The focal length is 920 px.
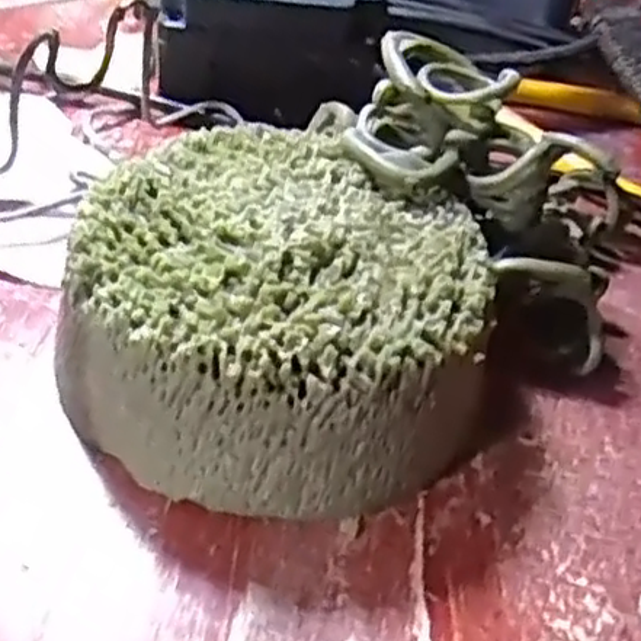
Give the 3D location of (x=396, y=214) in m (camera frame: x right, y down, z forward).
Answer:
(0.019, -0.027, 0.233)

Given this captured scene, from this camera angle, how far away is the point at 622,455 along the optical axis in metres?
0.239

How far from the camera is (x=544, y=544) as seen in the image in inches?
8.43

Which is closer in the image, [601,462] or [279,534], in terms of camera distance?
[279,534]

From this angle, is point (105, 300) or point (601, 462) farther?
point (601, 462)

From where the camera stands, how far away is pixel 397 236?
0.748 feet

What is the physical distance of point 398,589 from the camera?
200 millimetres

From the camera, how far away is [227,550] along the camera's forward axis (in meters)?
0.202

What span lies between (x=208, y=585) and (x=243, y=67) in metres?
0.201

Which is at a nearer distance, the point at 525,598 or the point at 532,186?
the point at 525,598

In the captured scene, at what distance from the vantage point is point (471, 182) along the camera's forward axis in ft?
0.824

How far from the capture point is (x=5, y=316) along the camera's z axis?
0.252 metres

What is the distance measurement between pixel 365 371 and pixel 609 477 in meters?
0.078

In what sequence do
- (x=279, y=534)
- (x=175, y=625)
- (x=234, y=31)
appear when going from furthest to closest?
1. (x=234, y=31)
2. (x=279, y=534)
3. (x=175, y=625)

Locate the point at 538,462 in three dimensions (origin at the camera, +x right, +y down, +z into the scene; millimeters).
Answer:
(54, 36, 234)

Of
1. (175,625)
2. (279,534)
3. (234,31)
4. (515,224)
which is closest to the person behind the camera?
(175,625)

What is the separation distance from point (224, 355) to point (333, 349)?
2.3 cm

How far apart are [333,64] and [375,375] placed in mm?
168

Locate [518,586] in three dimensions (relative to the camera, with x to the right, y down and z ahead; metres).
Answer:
(0.043, 0.058, 0.204)

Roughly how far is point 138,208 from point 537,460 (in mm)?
117

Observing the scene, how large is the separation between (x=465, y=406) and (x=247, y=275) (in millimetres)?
69

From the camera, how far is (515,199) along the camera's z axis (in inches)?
9.87

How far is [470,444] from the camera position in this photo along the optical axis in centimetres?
23.3
